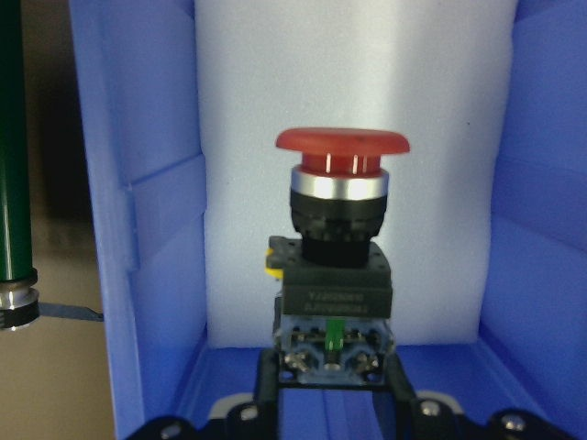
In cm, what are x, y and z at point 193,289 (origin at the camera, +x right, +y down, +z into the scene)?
(-5.7, 3.8, 23.6)

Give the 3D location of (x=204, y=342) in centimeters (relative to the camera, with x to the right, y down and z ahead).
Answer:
(-5.7, 7.6, 26.5)

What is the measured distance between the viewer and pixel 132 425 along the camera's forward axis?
0.165 meters

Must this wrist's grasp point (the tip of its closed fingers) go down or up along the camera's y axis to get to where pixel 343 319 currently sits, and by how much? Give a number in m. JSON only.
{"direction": "up", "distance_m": 0.028}

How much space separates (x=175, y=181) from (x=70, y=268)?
15.2cm

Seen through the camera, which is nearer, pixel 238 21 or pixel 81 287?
pixel 238 21

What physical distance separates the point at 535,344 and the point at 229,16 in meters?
0.238

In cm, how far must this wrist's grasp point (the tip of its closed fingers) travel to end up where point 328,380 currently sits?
2.8

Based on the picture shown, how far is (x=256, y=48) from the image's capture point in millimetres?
235

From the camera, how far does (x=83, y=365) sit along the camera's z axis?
1.029 ft

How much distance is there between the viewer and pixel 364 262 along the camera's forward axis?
130mm

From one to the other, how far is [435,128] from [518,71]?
51mm

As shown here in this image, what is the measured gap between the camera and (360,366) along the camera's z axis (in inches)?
5.23

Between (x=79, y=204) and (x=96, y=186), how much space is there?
0.163m

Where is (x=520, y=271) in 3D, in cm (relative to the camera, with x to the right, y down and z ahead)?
(12.3, 2.8, 23.3)

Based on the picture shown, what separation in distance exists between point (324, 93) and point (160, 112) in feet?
0.323

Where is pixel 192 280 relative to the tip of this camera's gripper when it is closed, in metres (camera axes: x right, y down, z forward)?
(-0.068, -0.024, 0.073)

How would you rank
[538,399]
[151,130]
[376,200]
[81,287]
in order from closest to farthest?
[376,200] → [151,130] → [538,399] → [81,287]

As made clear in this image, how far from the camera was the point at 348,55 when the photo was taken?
0.236 meters

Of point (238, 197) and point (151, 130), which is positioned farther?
point (238, 197)

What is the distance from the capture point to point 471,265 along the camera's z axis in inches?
10.39

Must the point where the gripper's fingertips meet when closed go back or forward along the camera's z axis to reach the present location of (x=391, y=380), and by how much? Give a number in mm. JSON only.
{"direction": "back", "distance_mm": 35}

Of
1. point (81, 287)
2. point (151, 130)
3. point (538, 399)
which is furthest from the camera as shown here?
point (81, 287)

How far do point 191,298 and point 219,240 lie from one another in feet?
0.139

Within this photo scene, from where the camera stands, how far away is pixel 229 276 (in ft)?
0.870

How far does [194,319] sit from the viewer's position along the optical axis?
242mm

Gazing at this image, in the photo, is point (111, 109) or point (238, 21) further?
point (238, 21)
